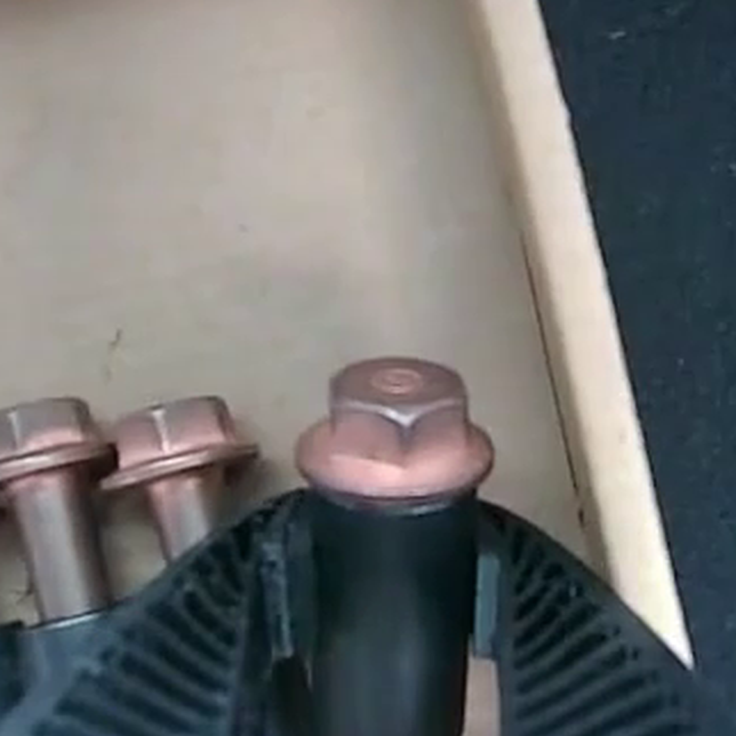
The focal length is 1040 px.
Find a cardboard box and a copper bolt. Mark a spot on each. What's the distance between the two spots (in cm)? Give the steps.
Cardboard box: pixel (232, 149), depth ≈ 15.8 cm
Copper bolt: pixel (40, 451), depth ≈ 14.4 cm
Difference across the image ≈ 5.1 cm
Depth difference = 15.8 - 14.4 = 1.4 cm
Total distance = sqrt(difference across the image^2 + depth difference^2) = sqrt(5.1^2 + 1.4^2) = 5.3 cm
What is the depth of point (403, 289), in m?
0.152
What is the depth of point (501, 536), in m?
0.120
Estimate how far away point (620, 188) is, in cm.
14.6
